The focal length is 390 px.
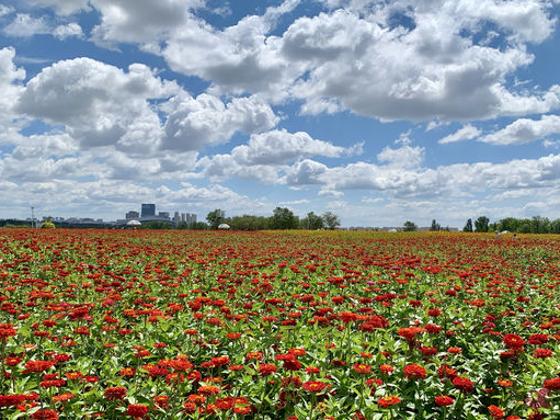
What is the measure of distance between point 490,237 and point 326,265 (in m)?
32.4

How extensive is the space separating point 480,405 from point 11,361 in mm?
4160

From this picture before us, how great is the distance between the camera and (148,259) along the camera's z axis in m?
11.7

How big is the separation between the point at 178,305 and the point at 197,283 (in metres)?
3.56

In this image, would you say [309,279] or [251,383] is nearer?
[251,383]

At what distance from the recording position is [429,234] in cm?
4343

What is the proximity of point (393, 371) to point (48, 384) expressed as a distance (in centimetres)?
291

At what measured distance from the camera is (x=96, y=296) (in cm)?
731

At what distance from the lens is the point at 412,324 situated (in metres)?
5.12

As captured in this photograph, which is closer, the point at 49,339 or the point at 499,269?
the point at 49,339

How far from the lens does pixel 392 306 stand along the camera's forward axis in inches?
255

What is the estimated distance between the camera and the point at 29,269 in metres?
9.65

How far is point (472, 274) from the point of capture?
826 centimetres

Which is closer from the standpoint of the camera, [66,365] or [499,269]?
[66,365]

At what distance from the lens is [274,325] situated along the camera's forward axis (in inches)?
227

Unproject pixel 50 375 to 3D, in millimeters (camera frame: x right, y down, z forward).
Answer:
(-2090, 1522, 3599)

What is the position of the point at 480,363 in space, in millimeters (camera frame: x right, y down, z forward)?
(2236, 1716, 4243)

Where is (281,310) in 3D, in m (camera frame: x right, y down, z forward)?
(0.02, 1.50, 5.74)

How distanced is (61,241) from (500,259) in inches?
647

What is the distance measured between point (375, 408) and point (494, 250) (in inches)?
735

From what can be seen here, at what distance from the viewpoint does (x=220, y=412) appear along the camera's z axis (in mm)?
3328

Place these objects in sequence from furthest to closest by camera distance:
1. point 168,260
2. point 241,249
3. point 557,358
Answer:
point 241,249
point 168,260
point 557,358

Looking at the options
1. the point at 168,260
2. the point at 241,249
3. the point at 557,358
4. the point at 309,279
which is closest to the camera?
the point at 557,358
